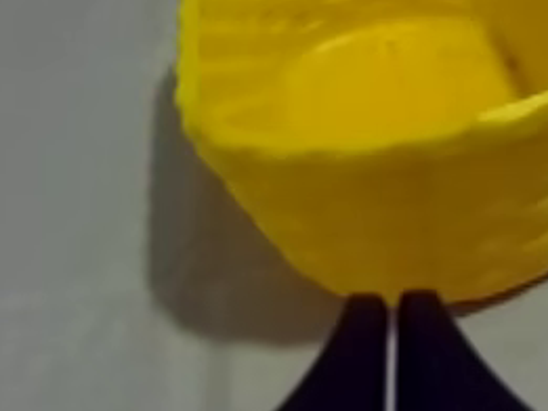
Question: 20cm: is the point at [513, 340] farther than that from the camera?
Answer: Yes.

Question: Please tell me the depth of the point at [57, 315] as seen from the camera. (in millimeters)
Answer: Roughly 379mm from the viewpoint.

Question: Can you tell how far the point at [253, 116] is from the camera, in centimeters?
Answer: Looks like 39.6cm.

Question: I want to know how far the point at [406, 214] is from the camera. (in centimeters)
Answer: Depth: 27.1cm.

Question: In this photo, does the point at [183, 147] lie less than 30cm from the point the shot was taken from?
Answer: No.

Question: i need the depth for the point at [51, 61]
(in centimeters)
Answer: 53.0cm from the camera.

